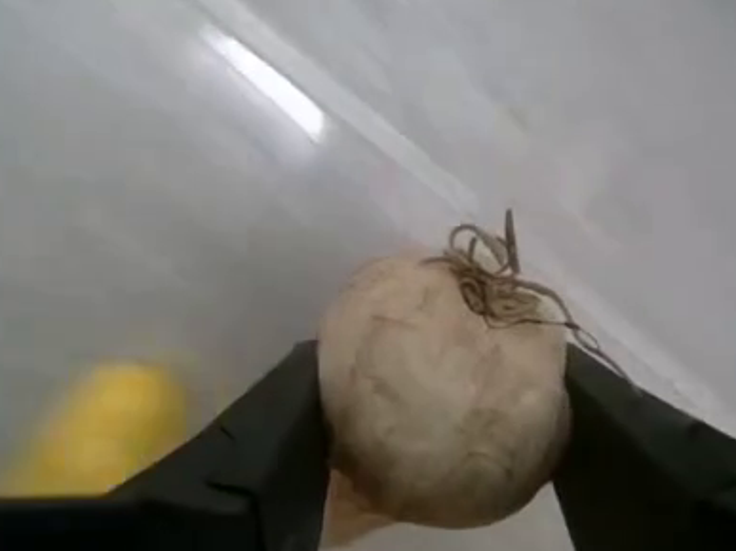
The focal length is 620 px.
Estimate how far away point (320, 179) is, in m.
0.16
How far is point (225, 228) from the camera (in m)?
0.16
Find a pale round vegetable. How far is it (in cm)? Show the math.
Location: (447, 409)
Opposite edges: (435, 264), (454, 527)
Span in the image = sqrt((454 - 435)^2 + (527 - 264)^2) = 264 px
Real span: about 4.0 cm
Distance from the camera = focal length * real span / span in the image = 620 * 4.0 / 264 = 9.4 cm
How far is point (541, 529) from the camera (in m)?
0.17
